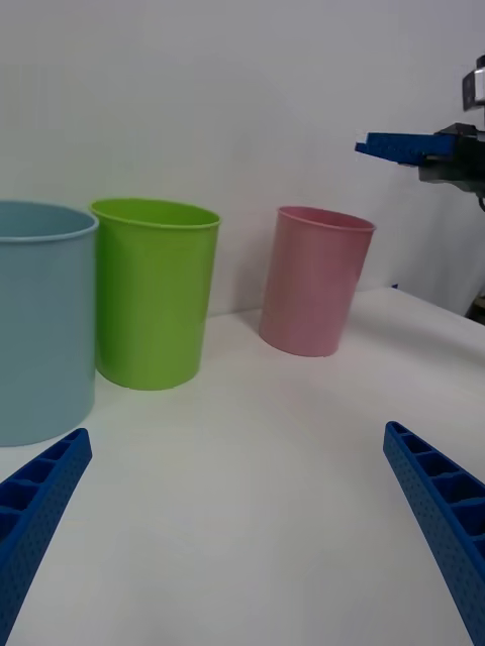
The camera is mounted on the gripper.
(1) Which one is closer to the lens, point (370,512) or point (300,207), in this image?
Solution: Point (370,512) and point (300,207) differ in depth, and the closer of them is point (370,512).
(2) Report the point-to-point distance between point (370,512) and the pink bin at (313,284). No need to be exact.
Solution: A straight line from point (370,512) to the pink bin at (313,284) would be 13 inches long.
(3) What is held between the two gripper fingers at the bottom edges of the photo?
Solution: nothing
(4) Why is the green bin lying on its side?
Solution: The green bin isn't on its side; it is standing upright.
(5) Which has more distance from the camera: point (236,553) or point (279,429)?
Solution: Between point (279,429) and point (236,553), the more distant from the lens is point (279,429).
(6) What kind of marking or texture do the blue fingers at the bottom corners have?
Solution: a row of hollows separated by ribs
(7) Depth of the pink bin at (313,284) from the viewer? No need to be exact.
Solution: The picture puts the pink bin at (313,284) at a depth of 23 inches.
